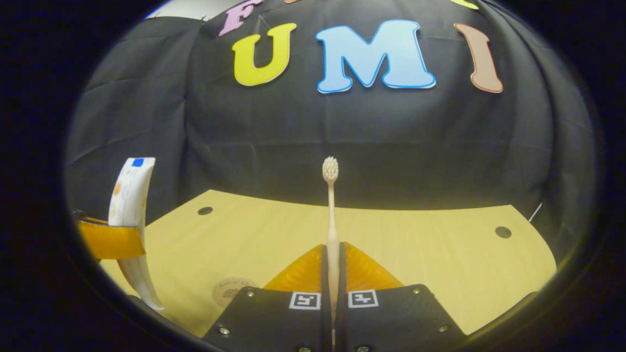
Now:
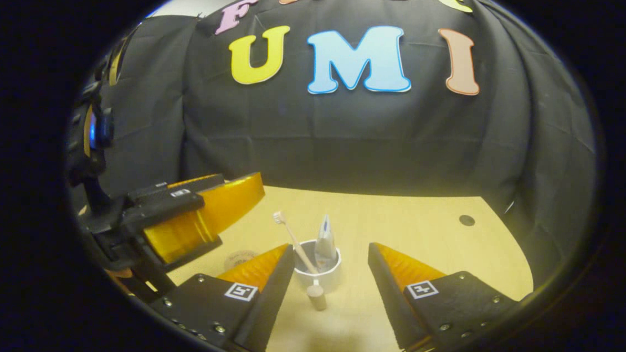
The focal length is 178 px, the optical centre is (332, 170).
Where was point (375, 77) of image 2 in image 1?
[394, 72]
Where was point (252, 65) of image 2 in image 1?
[257, 64]
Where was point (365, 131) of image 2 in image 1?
[386, 134]
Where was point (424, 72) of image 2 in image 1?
[446, 67]
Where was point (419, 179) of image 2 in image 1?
[446, 188]
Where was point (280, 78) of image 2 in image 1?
[286, 78]
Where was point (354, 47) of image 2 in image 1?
[368, 41]
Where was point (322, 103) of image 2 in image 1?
[334, 103]
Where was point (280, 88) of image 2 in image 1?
[287, 89]
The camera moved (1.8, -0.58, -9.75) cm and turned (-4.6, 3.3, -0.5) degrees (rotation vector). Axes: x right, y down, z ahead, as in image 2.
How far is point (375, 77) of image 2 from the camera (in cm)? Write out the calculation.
Match in image 1: (394, 72)
Lens distortion: too large to triangulate
Estimated depth ≈ 51.3 cm
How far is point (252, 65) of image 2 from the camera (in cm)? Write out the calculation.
Match in image 1: (257, 64)
Lens distortion: too large to triangulate
Estimated depth ≈ 60.5 cm
